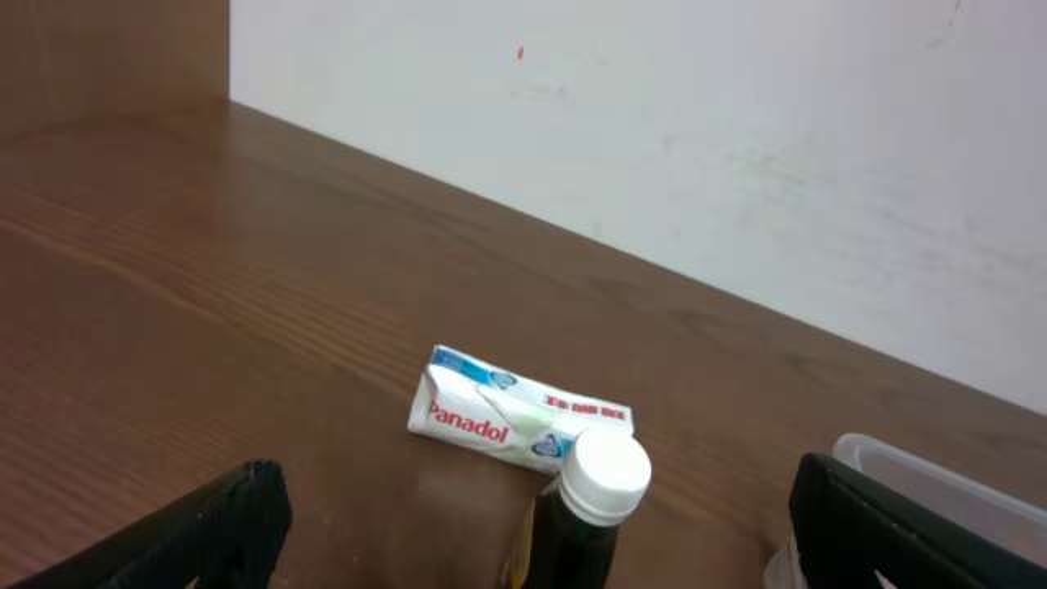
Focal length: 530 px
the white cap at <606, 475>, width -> 2.9 cm
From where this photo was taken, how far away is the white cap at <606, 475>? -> 18.3 cm
